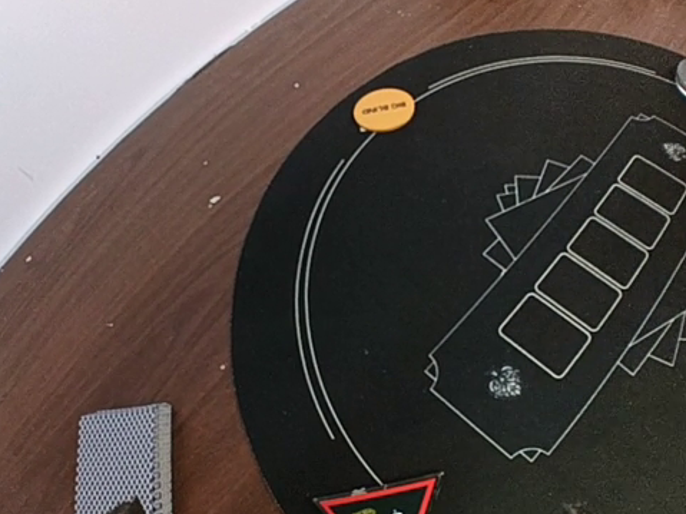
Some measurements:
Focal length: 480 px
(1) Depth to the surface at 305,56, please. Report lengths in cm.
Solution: 45.2 centimeters
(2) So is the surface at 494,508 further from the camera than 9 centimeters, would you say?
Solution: Yes
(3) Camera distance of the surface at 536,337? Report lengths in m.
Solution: 0.253 meters
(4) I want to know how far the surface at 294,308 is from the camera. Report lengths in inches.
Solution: 11.8 inches
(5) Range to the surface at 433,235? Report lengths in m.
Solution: 0.304 meters
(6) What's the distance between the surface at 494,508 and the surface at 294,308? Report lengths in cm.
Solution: 16.8 centimeters
